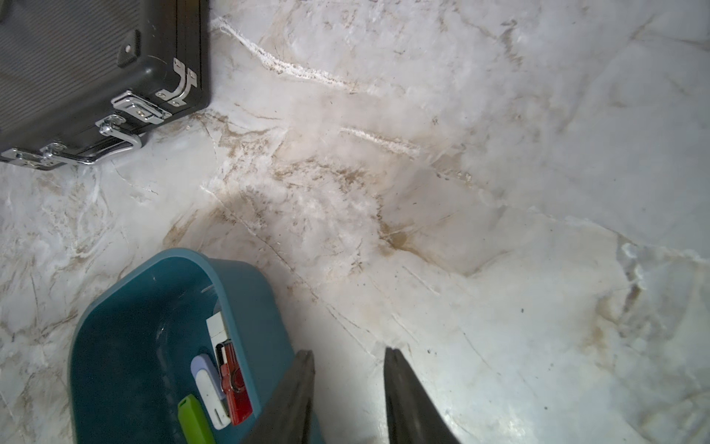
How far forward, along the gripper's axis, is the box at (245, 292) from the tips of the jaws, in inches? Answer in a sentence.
The box at (245, 292) lies ahead of the gripper tips, along the gripper axis, by 2.8 in.

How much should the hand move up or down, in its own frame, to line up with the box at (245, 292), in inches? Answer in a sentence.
The up/down move of the end effector in its own frame that lines it up with the box at (245, 292) is 1.2 in down.

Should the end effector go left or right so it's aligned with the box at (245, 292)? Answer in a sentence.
To bring the tool in line with the box at (245, 292), nudge it left.

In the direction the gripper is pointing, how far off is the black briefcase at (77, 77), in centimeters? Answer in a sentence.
Only counting the approach direction, the black briefcase at (77, 77) is forward of the fingertip plane by 20.3 cm.

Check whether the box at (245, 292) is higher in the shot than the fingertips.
Yes.

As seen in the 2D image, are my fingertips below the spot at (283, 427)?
No.

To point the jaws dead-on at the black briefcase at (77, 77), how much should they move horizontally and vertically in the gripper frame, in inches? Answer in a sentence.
To center the black briefcase at (77, 77) on the tool axis, the gripper moves 10.3 in left and 3.8 in up.

